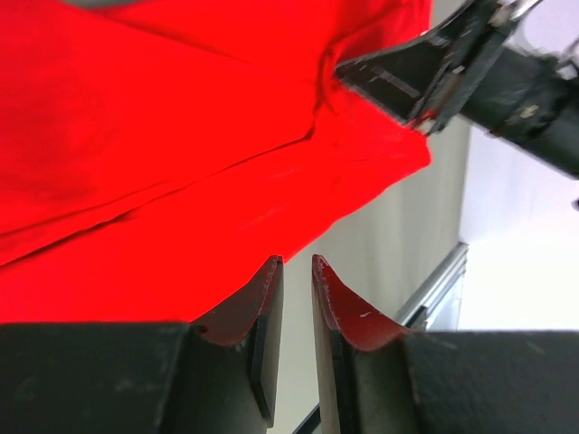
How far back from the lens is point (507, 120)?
24.9 centimetres

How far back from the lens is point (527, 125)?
24.5 centimetres

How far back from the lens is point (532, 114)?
24.1 centimetres

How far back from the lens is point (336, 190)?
35.4 centimetres

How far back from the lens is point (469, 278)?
81.5 centimetres

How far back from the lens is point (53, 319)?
19.3 centimetres

